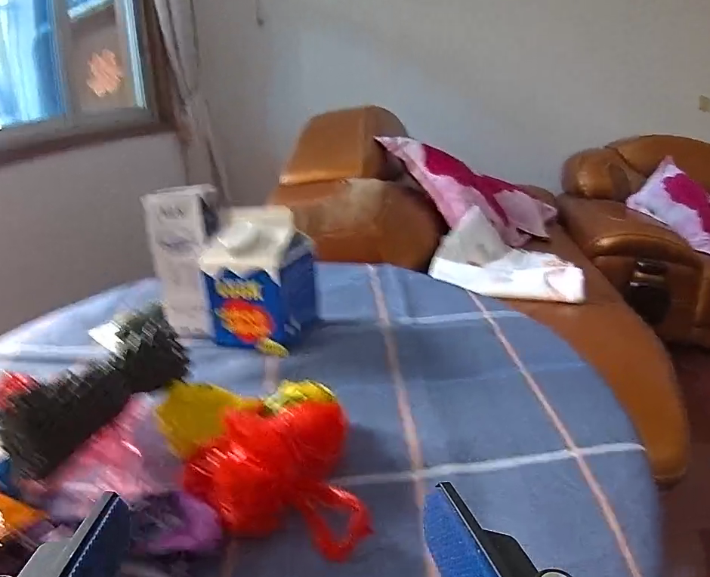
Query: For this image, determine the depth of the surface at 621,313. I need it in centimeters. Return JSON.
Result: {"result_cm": 96.2}
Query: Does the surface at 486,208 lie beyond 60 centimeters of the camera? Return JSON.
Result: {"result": true}
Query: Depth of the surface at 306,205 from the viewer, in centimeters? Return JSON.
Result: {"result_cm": 121.7}
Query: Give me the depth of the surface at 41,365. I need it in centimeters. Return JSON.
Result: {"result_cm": 35.6}
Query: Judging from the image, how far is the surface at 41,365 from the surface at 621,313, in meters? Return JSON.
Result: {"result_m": 1.095}
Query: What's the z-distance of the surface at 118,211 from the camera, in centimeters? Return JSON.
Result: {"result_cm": 192.9}
